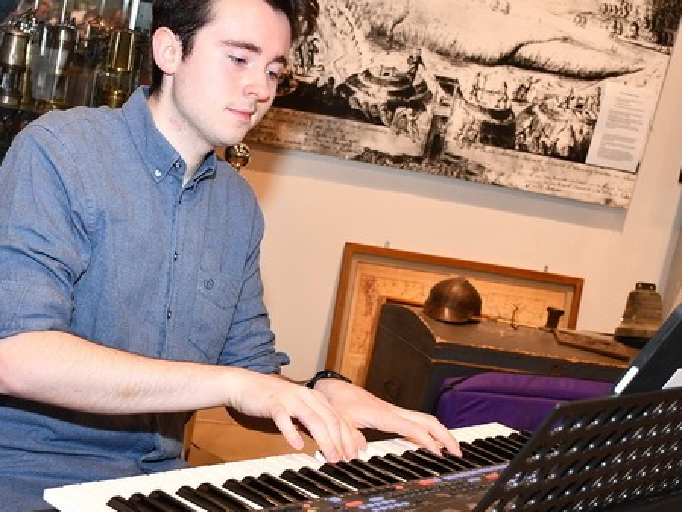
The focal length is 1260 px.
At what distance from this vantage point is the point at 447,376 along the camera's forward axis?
3959mm

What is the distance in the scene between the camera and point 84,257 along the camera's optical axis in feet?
6.65

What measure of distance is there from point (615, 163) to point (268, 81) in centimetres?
328

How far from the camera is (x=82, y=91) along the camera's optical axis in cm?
454

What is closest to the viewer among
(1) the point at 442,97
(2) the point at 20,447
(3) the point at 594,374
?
(2) the point at 20,447

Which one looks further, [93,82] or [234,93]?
[93,82]

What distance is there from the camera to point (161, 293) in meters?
2.16

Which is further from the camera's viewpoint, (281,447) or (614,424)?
(281,447)

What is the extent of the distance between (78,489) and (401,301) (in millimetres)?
3541

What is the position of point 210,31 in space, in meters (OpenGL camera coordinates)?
(-0.23, 0.39, -2.18)

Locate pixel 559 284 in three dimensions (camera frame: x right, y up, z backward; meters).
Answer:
(0.91, -0.12, -5.25)

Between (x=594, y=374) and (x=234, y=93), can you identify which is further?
(x=594, y=374)

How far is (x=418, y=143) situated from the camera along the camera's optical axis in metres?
4.95

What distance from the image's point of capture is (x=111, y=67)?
4.52 metres

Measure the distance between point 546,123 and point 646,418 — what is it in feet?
12.1

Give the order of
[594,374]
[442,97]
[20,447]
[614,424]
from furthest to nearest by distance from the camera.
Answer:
[442,97] → [594,374] → [20,447] → [614,424]

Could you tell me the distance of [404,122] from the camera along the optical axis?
16.1 feet

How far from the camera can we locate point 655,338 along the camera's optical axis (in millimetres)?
1453

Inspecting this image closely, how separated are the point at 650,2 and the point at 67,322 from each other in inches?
150

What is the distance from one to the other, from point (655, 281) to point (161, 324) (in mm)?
3659

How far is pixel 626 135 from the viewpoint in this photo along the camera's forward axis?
204 inches

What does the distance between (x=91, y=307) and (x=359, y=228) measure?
2959mm

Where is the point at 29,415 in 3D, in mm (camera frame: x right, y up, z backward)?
(-493, -253, -1993)
